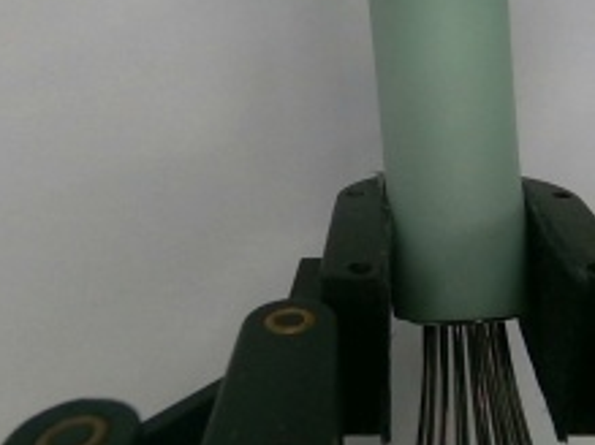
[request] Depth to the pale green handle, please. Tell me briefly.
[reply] The distance from the camera to the pale green handle is 80mm.
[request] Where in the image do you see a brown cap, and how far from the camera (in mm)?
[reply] This image doesn't seem to have a brown cap in it.
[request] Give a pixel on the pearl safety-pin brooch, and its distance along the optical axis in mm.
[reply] The camera can't see the pearl safety-pin brooch from here.
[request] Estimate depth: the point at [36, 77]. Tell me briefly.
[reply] From where the picture was taken, the point at [36, 77] is about 140mm away.
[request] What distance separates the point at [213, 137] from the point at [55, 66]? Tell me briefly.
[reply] A straight line from the point at [213, 137] to the point at [55, 66] would be 38mm long.
